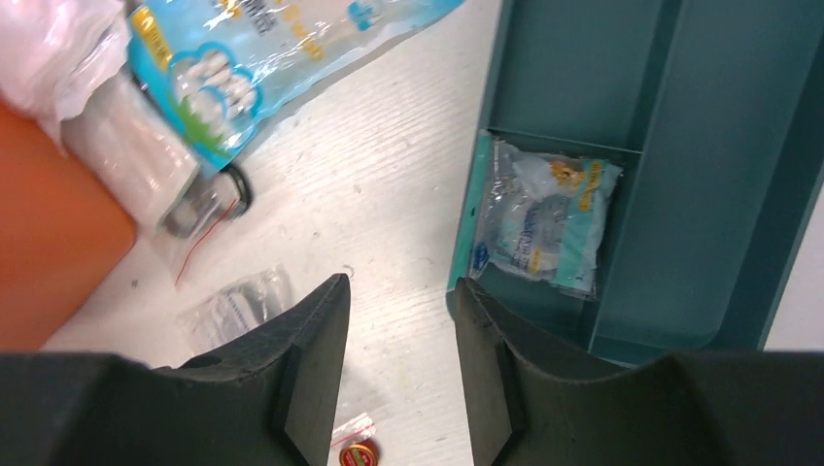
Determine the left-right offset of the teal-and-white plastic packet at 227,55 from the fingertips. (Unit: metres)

0.091 metres to the left

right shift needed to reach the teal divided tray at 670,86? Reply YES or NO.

YES

